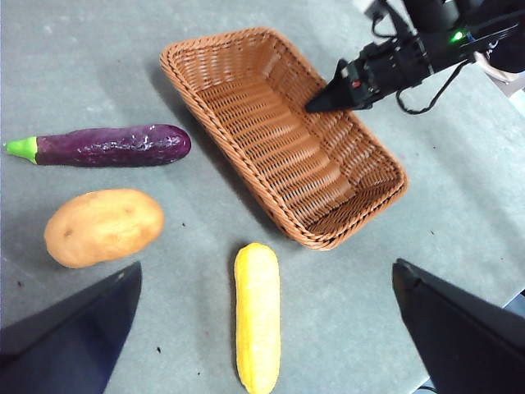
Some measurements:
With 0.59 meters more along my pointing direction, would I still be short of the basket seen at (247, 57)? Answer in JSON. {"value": false}
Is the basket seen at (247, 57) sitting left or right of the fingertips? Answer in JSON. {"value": "left"}
